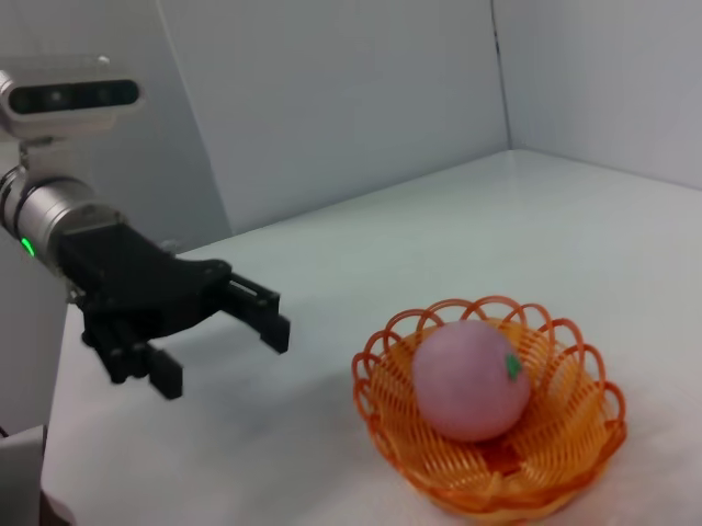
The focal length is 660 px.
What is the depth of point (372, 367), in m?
0.429
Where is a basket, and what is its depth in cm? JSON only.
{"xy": [570, 438], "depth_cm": 32.9}
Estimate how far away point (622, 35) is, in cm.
66.2
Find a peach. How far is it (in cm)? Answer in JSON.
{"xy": [471, 379], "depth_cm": 33.0}
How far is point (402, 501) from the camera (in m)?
0.335
